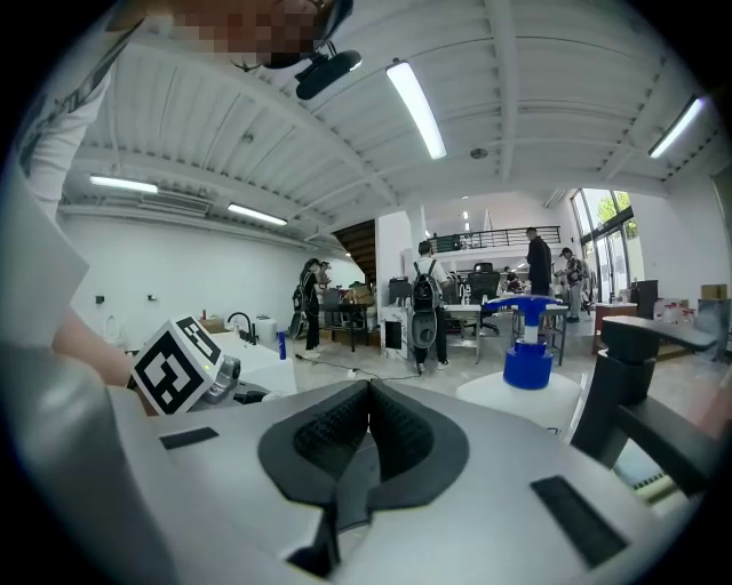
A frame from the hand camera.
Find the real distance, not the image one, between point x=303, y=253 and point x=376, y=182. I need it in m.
About 3.543 m apart.
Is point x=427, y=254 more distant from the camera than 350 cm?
no
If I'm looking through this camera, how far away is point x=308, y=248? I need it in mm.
Roughly 5028 mm from the viewpoint.
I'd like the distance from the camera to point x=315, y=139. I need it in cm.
That's 176.1 cm.
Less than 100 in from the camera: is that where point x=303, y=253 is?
no
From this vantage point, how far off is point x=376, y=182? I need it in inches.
100.1 in, roughly.
